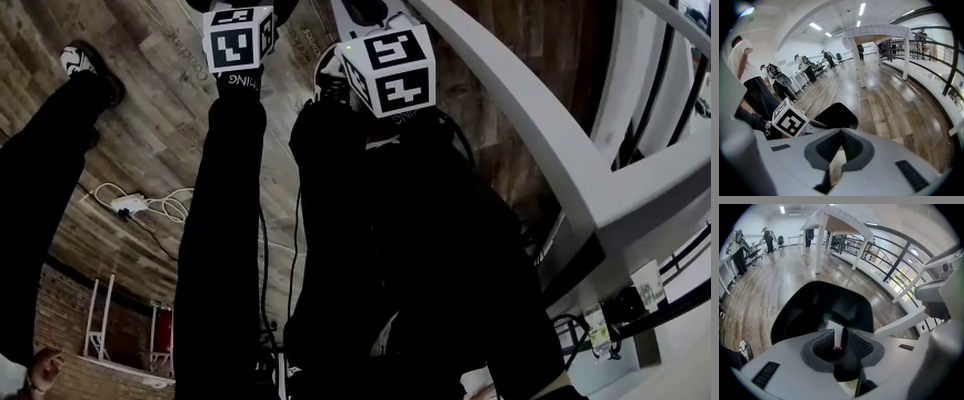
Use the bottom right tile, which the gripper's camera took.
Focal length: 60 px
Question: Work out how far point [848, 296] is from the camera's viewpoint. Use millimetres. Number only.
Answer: 201

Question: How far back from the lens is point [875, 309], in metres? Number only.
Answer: 0.555

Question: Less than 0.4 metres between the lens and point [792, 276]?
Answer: No.

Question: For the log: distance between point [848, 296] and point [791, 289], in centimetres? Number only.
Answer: 54.9

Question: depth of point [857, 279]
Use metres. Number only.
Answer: 0.852

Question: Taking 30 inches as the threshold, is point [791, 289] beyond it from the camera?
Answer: No.

